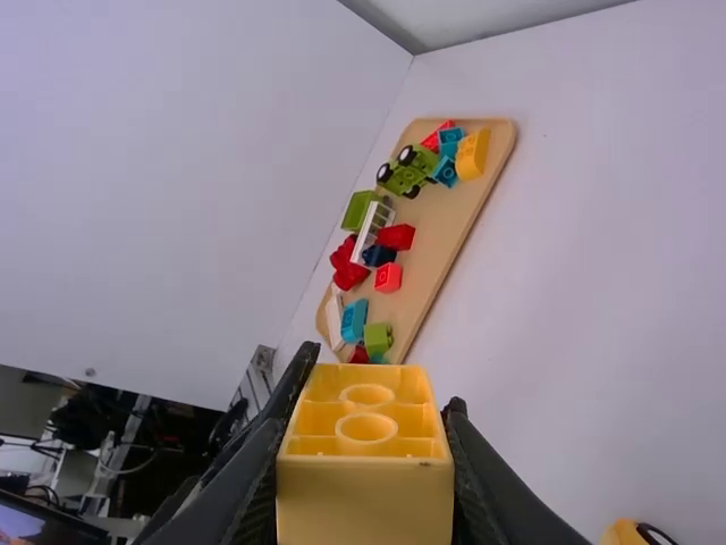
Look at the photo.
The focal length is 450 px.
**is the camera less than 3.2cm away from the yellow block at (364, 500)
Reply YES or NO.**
NO

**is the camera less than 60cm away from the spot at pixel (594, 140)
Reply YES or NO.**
YES

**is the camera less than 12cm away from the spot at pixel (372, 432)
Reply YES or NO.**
YES

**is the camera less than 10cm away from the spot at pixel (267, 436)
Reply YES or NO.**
YES

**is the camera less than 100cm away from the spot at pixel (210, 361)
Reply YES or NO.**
YES

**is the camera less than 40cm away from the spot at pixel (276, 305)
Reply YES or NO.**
NO

